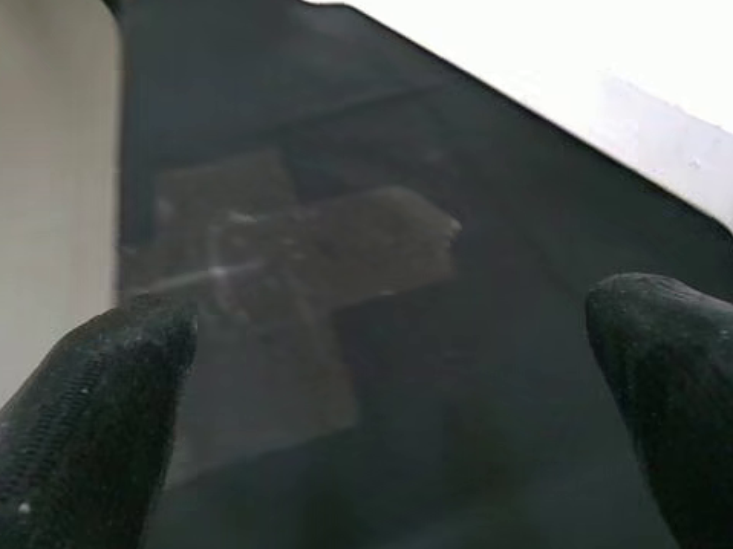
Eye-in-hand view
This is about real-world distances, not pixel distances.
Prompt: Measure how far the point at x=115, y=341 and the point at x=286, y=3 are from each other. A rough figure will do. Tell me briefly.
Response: roughly 375 mm

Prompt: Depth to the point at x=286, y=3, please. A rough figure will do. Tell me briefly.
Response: 403 mm or so.

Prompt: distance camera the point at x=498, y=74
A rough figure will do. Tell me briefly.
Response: Maybe 300 mm.

